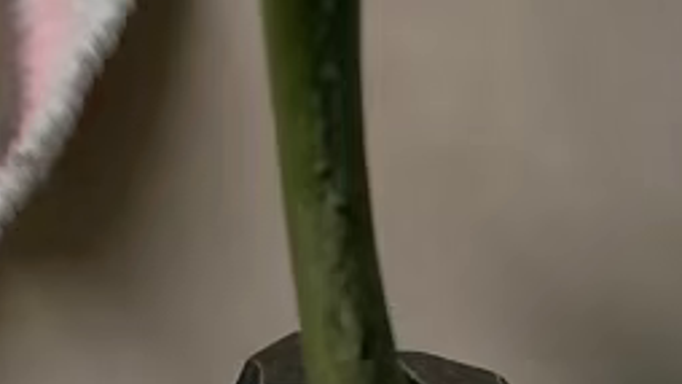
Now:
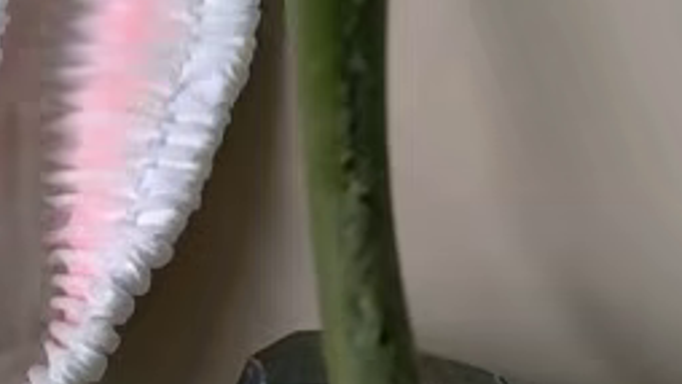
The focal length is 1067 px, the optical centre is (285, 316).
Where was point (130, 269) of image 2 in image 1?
[92, 42]
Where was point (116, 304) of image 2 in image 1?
[84, 69]
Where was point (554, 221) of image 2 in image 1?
out of view
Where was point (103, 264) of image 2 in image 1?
[72, 43]
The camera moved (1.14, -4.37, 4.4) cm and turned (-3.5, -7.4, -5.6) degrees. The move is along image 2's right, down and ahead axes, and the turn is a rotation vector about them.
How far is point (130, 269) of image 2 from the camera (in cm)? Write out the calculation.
Same point in image 1: (92, 42)
Lens distortion: small
Corrected for the turn = (92, 42) rotated by (3.5, 7.4, 5.6) degrees = (260, -36)
Shift in y = -36 - 269 = -305 px
Pixels from centre = -36 - 316 = -352 px
Depth = (focal length × move down - pixels from centre × move ahead) / shift = (1067 × (-4.37) - (-352) × 4.4) / (-305) = (-4662.79 - (-1548.8)) / (-305) = -3113.99 / (-305) = 10.2 cm
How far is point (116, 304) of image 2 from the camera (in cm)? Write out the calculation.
Same point in image 1: (84, 69)
Lens distortion: small
Corrected for the turn = (84, 69) rotated by (3.5, 7.4, 5.6) degrees = (250, -9)
Shift in y = -9 - 304 = -313 px
Pixels from centre = -9 - 316 = -325 px
Depth = (focal length × move down - pixels from centre × move ahead) / shift = (1067 × (-4.37) - (-325) × 4.4) / (-313) = (-4662.79 - (-1430)) / (-313) = -3232.79 / (-313) = 10.3 cm
